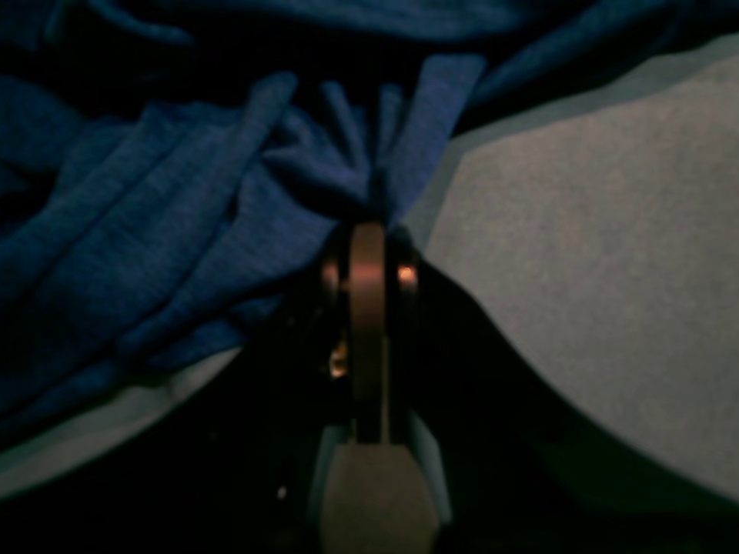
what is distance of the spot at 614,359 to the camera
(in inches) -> 4.0
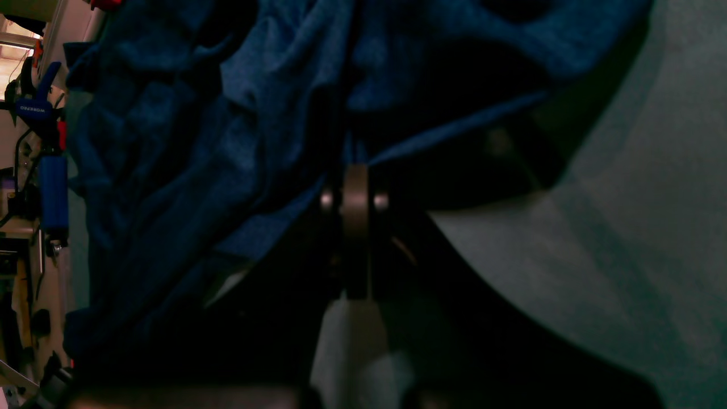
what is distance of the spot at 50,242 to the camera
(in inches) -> 19.8
